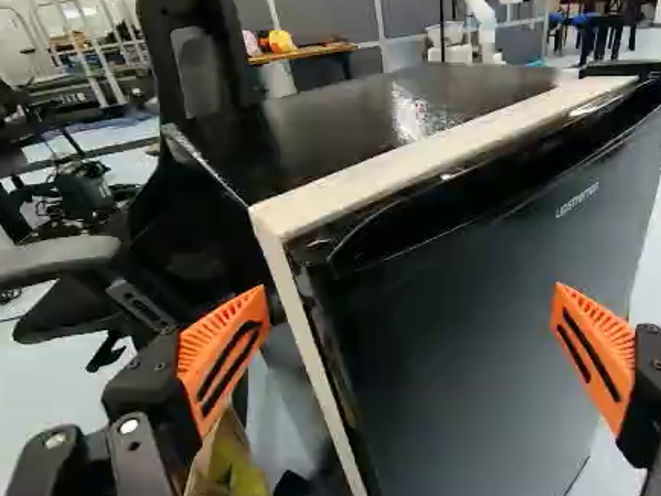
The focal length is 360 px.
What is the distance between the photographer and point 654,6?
529.0 cm

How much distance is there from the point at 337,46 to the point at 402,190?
9.280ft

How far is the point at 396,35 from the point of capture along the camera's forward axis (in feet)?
9.651

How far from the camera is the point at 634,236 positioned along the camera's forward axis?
0.379 meters

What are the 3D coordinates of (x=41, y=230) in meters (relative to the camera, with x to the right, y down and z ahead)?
(-1.424, -0.100, 2.143)

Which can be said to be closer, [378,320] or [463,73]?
[378,320]

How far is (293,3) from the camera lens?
272.7cm

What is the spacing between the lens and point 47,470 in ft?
0.373

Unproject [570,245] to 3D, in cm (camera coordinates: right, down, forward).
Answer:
(21.1, 0.0, 28.8)

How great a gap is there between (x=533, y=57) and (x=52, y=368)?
13.703ft

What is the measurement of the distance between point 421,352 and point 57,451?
172 millimetres

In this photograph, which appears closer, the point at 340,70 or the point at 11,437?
the point at 11,437

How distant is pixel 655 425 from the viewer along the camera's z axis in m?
0.095

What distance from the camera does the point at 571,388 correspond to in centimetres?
44.9

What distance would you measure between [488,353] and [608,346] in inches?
6.75

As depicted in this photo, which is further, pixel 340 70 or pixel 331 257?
pixel 340 70

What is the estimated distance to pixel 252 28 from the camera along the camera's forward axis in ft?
9.242
